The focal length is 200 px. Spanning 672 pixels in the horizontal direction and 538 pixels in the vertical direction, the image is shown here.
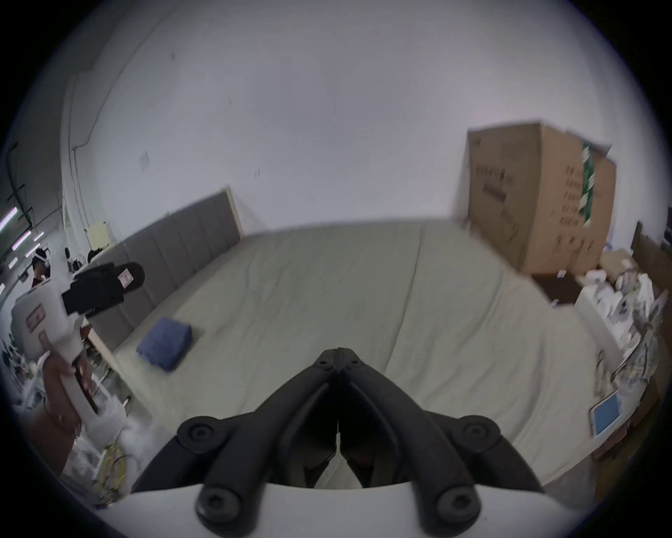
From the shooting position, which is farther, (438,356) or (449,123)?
(449,123)

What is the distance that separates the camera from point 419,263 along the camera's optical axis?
644mm

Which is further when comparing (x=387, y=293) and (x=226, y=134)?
(x=226, y=134)

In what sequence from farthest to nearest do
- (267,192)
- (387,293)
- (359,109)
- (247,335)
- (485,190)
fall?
1. (267,192)
2. (359,109)
3. (485,190)
4. (387,293)
5. (247,335)

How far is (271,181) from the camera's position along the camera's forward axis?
1132mm

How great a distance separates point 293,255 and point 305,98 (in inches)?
34.71

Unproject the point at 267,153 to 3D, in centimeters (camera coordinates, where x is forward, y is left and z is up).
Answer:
(103.9, 41.8, 70.6)

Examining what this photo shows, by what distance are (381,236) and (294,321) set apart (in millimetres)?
578

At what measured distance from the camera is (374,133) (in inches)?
34.49

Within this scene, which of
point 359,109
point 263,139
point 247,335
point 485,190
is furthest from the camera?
point 263,139

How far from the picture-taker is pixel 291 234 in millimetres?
1143

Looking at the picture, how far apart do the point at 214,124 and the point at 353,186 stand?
1.08m

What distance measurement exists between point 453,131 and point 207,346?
1.39 m

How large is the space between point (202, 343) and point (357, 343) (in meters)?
0.44

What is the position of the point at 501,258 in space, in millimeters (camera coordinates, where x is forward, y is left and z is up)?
(587, -630, 42)

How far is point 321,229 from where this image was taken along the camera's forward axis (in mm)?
1111

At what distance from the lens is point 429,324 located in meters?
0.42

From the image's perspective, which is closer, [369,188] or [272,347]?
[272,347]

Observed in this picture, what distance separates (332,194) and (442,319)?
36.43 inches

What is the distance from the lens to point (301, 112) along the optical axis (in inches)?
34.31

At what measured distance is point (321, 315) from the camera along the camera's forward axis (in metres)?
0.51

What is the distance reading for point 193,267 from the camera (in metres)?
0.92

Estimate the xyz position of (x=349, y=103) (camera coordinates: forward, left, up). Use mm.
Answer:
(804, -73, 871)
